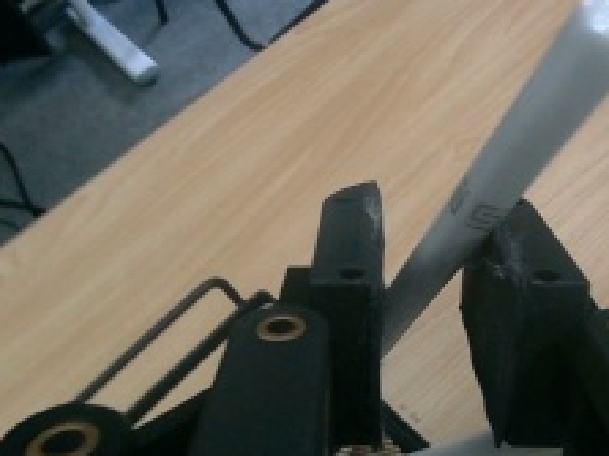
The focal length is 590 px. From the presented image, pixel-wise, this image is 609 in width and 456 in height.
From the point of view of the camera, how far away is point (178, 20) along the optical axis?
1672 mm

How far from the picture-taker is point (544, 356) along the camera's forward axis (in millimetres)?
71

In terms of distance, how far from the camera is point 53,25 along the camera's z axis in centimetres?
184.4

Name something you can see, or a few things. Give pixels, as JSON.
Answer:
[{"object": "white handle", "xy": [528, 135]}]

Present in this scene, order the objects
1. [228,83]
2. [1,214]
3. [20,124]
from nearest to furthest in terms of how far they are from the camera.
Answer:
1. [228,83]
2. [1,214]
3. [20,124]

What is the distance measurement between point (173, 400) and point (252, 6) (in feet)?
4.751

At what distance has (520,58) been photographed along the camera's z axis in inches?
14.83

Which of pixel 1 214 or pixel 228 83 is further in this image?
pixel 1 214

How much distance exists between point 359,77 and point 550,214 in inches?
6.79

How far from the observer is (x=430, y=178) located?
347 millimetres

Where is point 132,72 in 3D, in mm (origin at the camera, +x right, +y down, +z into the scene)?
(-431, -395, 1551)

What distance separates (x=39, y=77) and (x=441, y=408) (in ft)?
5.690

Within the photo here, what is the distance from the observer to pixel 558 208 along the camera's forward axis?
308 millimetres

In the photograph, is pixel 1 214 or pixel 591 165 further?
pixel 1 214

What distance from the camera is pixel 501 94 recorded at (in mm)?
365

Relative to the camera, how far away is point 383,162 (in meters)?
0.365

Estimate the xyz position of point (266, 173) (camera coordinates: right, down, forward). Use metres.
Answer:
(-0.024, -0.036, 0.392)
